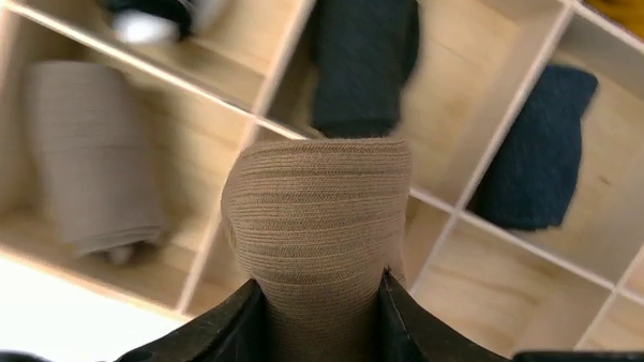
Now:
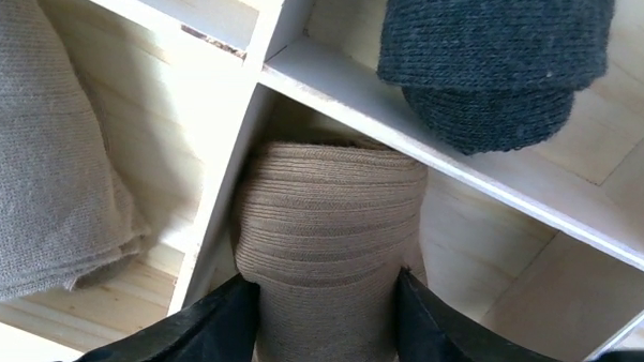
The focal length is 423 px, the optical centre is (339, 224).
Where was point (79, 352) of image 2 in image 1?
[131, 296]
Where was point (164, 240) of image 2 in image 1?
[174, 241]
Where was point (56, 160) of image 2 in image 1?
[139, 171]
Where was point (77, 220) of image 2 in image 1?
[147, 205]
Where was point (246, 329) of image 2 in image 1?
on the gripper
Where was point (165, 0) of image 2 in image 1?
[214, 92]
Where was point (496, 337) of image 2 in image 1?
on the gripper
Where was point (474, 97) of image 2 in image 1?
[348, 126]
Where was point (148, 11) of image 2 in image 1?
[212, 95]
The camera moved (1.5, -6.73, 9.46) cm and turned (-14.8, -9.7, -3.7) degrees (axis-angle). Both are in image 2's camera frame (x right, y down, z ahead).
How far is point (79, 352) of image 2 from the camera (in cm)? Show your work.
Same point in image 1: (131, 296)
Lens distortion: small
With the camera's turn undone = (131, 296) rotated by (14.8, 9.7, 3.7) degrees = (215, 174)
Disparity in y = 174 - 352 = -178 px
Pixels from centre = 174 - 224 = -50 px
Depth = (focal length · move down - pixels from centre · move ahead) / disparity = (423 · (-6.73) - (-50) · 9.46) / (-178) = (-2846.79 - (-473)) / (-178) = -2373.79 / (-178) = 13.3 cm
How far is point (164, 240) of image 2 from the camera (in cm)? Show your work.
Same point in image 1: (174, 241)
Lens distortion: small
With the camera's turn undone = (174, 241) rotated by (14.8, 9.7, 3.7) degrees = (252, 124)
Disparity in y = 124 - 240 = -116 px
Pixels from centre = 124 - 224 = -100 px
Depth = (focal length · move down - pixels from centre · move ahead) / disparity = (423 · (-6.73) - (-100) · 9.46) / (-116) = (-2846.79 - (-946)) / (-116) = -1900.79 / (-116) = 16.4 cm
